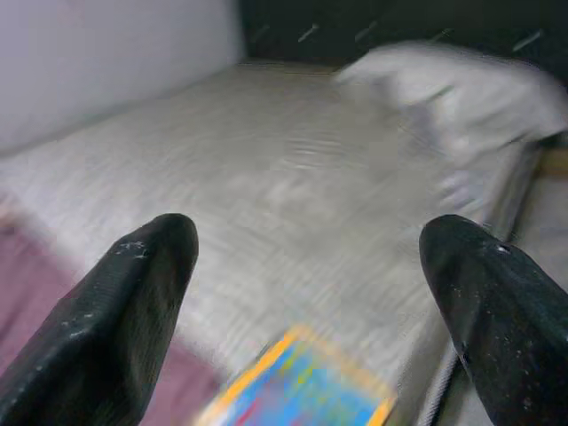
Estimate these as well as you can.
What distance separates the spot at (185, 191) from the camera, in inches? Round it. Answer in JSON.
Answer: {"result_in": 35}
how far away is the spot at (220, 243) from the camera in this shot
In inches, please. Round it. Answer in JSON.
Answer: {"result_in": 28}
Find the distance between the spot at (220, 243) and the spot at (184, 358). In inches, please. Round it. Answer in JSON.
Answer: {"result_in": 10}
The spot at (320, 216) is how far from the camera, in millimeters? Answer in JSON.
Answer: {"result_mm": 757}
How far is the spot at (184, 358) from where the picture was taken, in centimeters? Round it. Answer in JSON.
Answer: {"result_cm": 50}
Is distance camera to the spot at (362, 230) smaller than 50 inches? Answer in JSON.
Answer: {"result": true}
